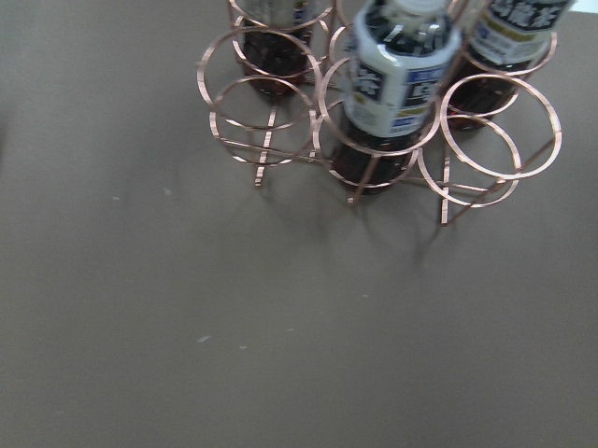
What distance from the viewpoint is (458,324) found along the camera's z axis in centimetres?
38.4

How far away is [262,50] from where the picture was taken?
40.3cm

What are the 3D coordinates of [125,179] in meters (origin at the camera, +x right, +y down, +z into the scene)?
(-0.157, -0.042, 0.393)

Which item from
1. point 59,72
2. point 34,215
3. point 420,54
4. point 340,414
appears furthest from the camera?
point 59,72

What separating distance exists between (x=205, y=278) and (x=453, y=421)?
0.24m

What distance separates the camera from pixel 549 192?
43.4cm

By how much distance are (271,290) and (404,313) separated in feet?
0.39

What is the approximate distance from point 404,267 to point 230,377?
7.03 inches

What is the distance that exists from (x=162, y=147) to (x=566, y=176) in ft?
1.32

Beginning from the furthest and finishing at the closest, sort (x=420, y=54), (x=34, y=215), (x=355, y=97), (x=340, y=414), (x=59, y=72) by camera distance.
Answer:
(x=59, y=72), (x=34, y=215), (x=340, y=414), (x=355, y=97), (x=420, y=54)

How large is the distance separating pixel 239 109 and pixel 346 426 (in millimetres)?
303

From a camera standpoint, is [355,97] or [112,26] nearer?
[355,97]

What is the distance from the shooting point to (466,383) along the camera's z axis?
1.211 feet

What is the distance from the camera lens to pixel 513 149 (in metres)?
0.44

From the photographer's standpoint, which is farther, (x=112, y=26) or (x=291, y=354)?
(x=112, y=26)

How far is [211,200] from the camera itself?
1.297ft

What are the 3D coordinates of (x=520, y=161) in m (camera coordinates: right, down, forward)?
(0.225, -0.066, 0.441)

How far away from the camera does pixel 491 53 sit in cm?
36.7

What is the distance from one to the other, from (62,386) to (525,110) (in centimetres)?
50.8

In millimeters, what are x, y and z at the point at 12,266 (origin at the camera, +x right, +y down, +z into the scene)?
(-239, 33, 360)

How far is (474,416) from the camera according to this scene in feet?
1.19

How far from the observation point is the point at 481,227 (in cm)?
41.5
